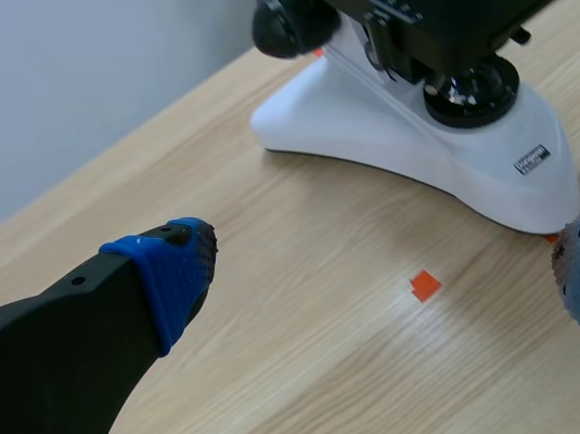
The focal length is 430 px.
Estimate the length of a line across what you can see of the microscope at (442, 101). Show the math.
Real size ≈ 23.8 cm
Edges: (267, 100), (548, 103)
Size in pixels = √((548 − 267)² + (103 − 100)²) = 281 px
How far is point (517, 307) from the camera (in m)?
0.293
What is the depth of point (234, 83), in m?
0.505
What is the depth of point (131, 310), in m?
0.085
